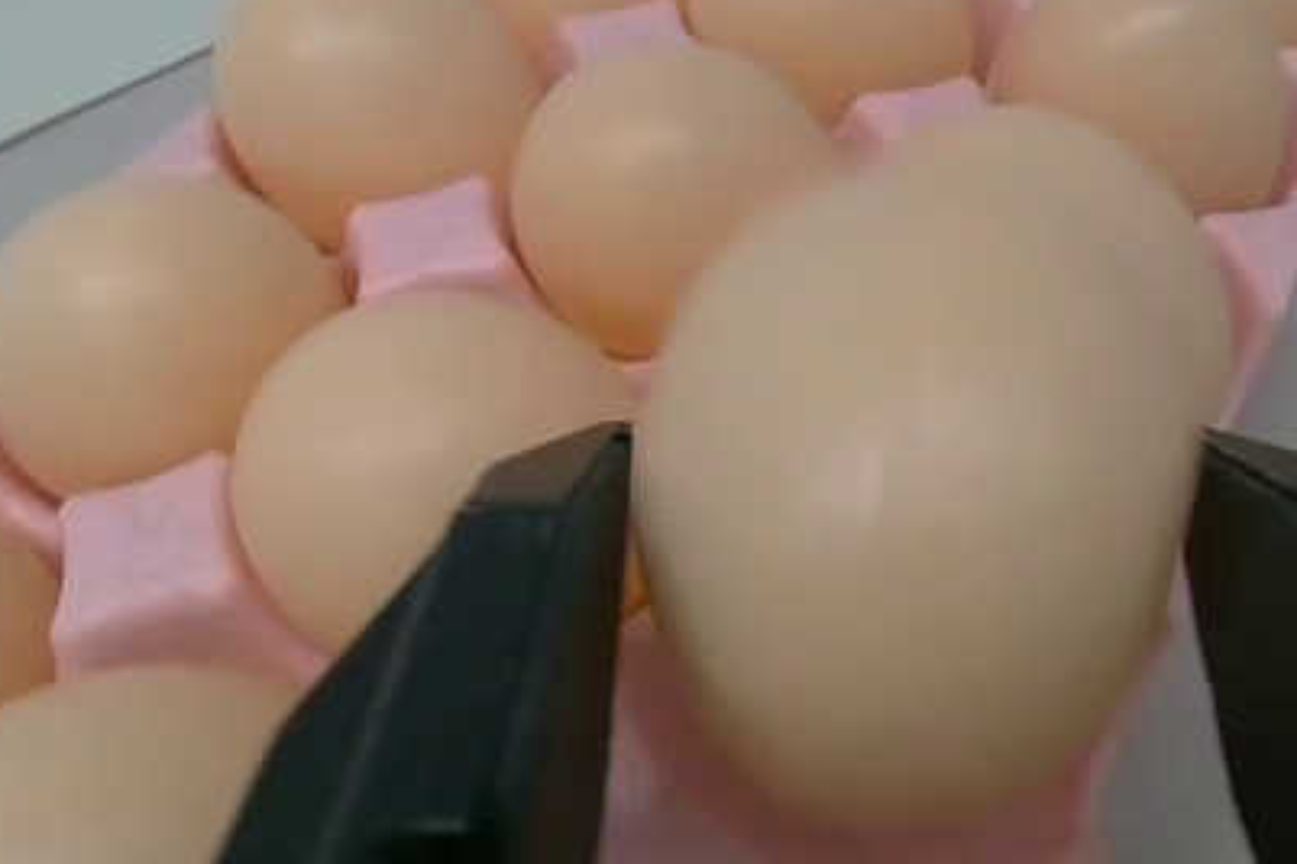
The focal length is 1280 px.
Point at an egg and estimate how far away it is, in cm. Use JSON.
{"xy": [137, 309], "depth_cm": 12.3}
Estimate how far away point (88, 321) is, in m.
0.122
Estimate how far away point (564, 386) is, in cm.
11.4
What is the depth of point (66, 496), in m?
0.124
